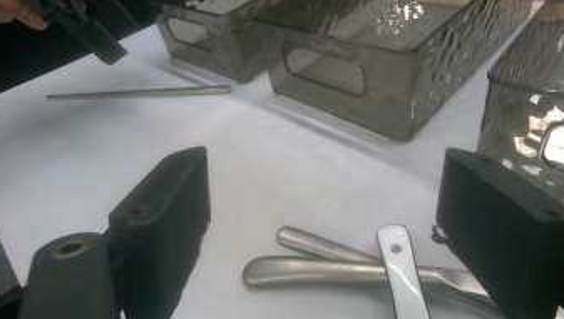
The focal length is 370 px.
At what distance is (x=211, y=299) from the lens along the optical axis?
0.688 feet

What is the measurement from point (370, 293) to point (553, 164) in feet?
0.393

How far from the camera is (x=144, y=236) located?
0.227ft

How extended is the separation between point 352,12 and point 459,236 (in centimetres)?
36.2

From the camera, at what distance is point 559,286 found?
71mm

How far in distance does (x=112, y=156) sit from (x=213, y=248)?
155 millimetres

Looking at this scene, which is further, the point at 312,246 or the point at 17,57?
the point at 17,57

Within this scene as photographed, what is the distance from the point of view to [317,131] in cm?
30.4

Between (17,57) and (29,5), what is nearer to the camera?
(29,5)

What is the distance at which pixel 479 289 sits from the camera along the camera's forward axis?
0.174 m

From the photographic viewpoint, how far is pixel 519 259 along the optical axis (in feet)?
0.244

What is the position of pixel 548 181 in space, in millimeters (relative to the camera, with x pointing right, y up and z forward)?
(148, -12, 198)

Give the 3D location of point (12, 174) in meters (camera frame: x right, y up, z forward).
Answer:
(-0.246, -0.013, 0.336)

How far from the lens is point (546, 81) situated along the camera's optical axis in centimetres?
29.4

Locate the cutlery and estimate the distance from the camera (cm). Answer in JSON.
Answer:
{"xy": [355, 271], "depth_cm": 19.5}

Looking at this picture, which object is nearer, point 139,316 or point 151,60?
point 139,316

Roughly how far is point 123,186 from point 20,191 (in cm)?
9.8

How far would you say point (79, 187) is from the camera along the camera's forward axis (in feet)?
1.002
